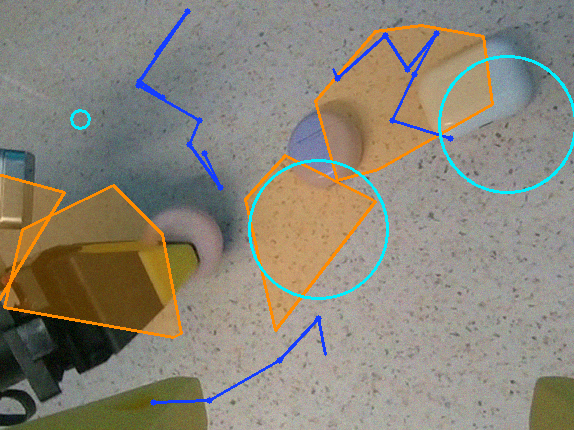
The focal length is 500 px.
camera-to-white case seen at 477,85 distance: 27.0 centimeters
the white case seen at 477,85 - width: 6.0 centimeters
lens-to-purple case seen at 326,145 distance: 30.6 centimeters
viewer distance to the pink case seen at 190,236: 31.7 centimeters
